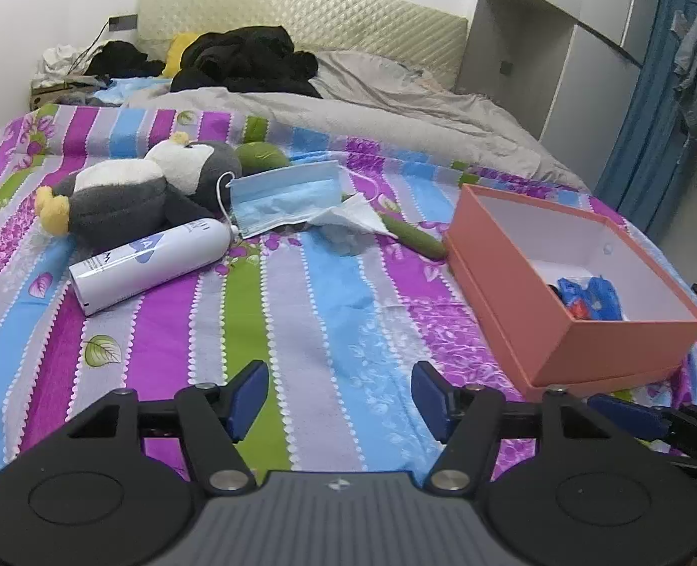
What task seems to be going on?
Tidying items into a box
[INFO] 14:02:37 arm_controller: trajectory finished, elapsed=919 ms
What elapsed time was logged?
The logged elapsed time was 919 ms.
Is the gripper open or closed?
The gripper is open.
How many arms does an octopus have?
Eight arms
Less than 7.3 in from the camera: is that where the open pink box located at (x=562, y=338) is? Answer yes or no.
no
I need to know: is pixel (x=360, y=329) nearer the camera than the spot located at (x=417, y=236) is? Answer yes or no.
yes
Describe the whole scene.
A bed with a colourful striped cover has several items scattered on it, with a box on the right. Rumpled bedding and dark clothes lie near a quilted headboard. Grey cabinets and a blue curtain stand at the side.
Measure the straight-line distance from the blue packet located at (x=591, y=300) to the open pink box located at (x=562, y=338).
9.6 in
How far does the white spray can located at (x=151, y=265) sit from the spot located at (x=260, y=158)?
13.9 in
